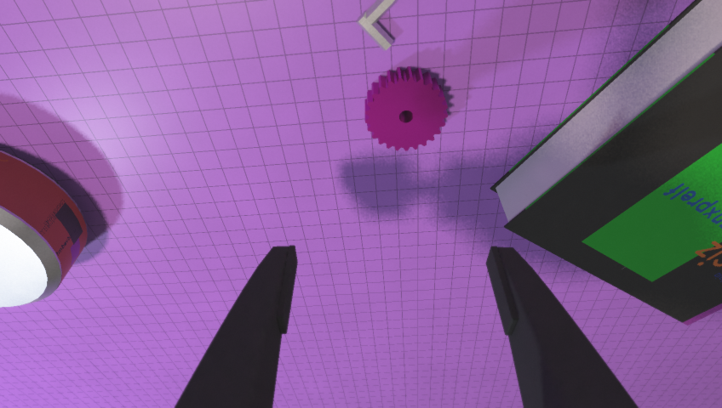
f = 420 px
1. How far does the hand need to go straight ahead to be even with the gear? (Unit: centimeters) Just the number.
4.9
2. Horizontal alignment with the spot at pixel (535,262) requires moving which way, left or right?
right
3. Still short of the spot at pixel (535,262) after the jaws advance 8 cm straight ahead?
Nope.
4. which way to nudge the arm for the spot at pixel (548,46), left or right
right
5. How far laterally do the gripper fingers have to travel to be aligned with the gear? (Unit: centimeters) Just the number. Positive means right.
0.3
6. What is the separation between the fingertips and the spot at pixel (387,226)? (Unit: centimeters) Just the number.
7.2
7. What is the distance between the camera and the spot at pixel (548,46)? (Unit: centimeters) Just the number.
16.3
